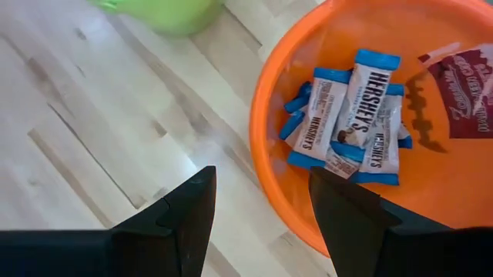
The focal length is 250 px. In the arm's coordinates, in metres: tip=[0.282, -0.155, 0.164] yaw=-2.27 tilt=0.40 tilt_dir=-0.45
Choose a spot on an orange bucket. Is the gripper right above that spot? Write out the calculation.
Orange bucket: at (420, 30)
Spot straight below the gripper: (270, 171)
Error right in the picture ≈ 0.098 m
Error up in the picture ≈ 0.092 m
Picture right, in the arm's axes = (cos(yaw), sin(yaw)) = (cos(-2.27), sin(-2.27)) = (-0.644, -0.765)
Picture up, in the arm's axes = (-sin(yaw), cos(yaw)) = (0.765, -0.644)
Move = error right × picture right + error up × picture up = 0.098 × (-0.644, -0.765) + 0.092 × (0.765, -0.644) = (0.007, -0.134) m
Goal = tip + move = (0.282, -0.155) + (0.007, -0.134) = (0.289, -0.289) m
Length of the move = √(0.007² + (-0.134)²) = 0.134 m
Lined up (within 0.02 m)? 0.134 ≥ 0.02, so no
